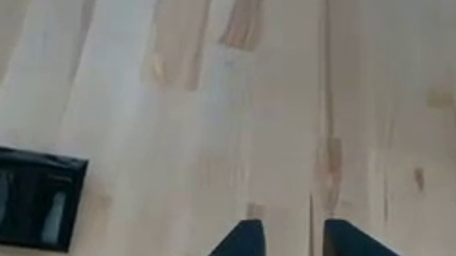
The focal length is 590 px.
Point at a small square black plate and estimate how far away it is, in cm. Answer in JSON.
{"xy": [20, 215], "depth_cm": 34.8}
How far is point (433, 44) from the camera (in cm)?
50.7
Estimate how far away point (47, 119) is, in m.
0.39
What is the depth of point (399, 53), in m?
0.49
